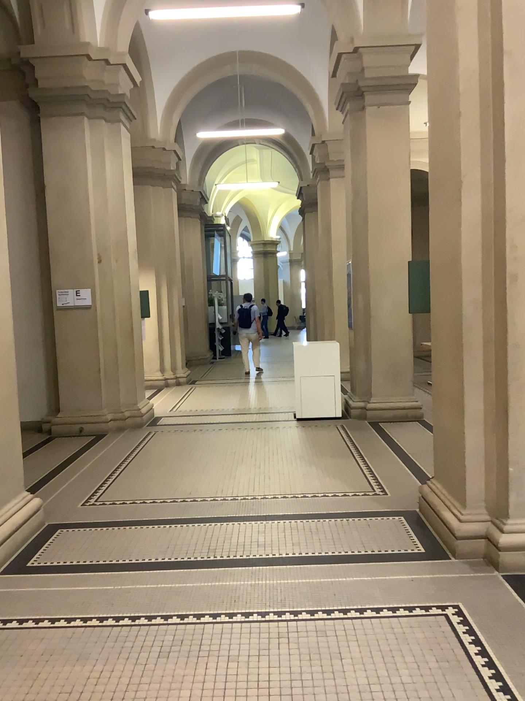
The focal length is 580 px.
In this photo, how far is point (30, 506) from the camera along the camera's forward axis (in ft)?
13.3

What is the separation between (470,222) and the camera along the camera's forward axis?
11.1ft

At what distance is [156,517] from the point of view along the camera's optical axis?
13.9 ft

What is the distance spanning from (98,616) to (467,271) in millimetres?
2736

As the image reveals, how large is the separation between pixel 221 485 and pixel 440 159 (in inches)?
120

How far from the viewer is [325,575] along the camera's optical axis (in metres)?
3.25

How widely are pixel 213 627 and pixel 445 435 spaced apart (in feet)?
6.36

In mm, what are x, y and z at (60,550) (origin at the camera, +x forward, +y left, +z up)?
(3695, 1277, -1316)

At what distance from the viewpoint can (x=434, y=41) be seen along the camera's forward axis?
3.47m

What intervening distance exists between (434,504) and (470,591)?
832 millimetres

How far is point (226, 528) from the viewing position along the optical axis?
3.99 m

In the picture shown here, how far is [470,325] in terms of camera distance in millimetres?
3432

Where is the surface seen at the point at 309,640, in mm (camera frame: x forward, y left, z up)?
(2623, -215, -1340)

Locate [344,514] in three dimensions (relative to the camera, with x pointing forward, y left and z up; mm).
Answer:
(4152, -593, -1225)

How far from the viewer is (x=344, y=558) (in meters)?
3.45

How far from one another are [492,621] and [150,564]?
74.5 inches

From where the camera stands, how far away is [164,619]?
9.35 ft
